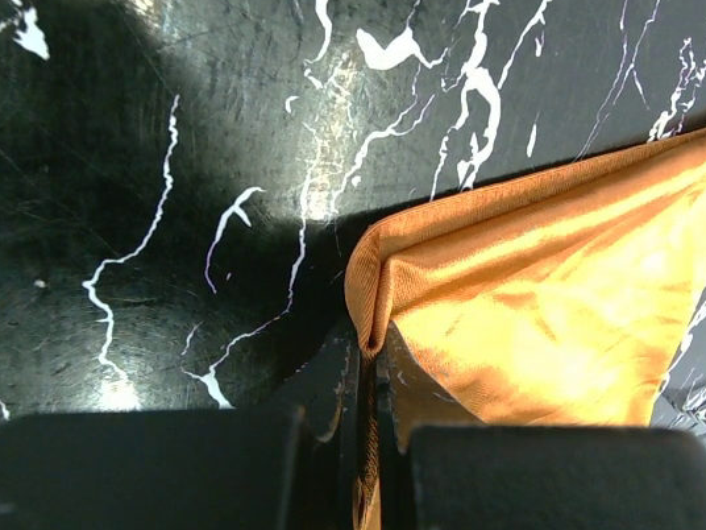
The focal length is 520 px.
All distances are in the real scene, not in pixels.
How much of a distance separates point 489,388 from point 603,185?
90 millimetres

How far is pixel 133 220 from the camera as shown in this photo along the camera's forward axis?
0.340ft

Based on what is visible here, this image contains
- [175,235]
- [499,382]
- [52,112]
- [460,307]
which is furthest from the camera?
[499,382]

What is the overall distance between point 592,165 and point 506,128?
0.158ft

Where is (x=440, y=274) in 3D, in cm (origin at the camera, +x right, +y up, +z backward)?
(2.6, -0.3, -15.2)

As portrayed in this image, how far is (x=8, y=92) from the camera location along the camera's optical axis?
3.26 inches

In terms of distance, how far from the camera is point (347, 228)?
0.133m

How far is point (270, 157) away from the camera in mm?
112

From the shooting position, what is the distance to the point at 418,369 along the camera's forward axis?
0.102m

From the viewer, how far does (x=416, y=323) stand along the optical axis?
0.526ft

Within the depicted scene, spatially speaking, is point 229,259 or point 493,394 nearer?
point 229,259

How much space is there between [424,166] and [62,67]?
0.084 metres

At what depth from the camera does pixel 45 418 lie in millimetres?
35

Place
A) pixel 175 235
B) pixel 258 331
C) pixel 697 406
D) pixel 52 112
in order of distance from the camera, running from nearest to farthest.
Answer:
pixel 52 112 → pixel 175 235 → pixel 258 331 → pixel 697 406

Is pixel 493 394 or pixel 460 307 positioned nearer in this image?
pixel 460 307

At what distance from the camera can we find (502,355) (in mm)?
197

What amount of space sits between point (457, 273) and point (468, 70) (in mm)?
59

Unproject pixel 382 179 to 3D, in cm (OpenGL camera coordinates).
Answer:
(0.8, 2.2, -13.1)

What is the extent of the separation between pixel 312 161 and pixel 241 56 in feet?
0.092

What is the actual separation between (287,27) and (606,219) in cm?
13.6

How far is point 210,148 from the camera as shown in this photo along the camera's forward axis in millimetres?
104

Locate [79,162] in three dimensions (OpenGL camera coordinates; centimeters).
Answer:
(-4.9, 1.8, -9.3)
